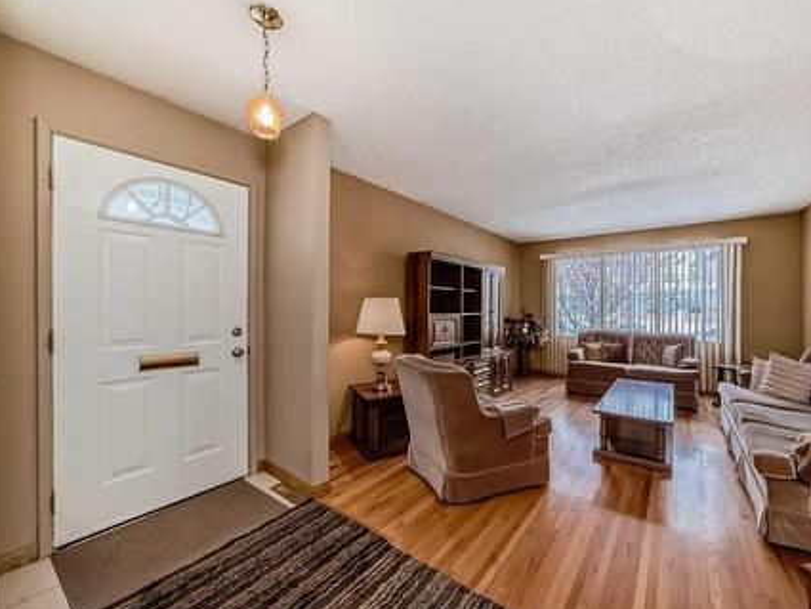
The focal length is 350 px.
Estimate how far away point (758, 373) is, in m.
3.355
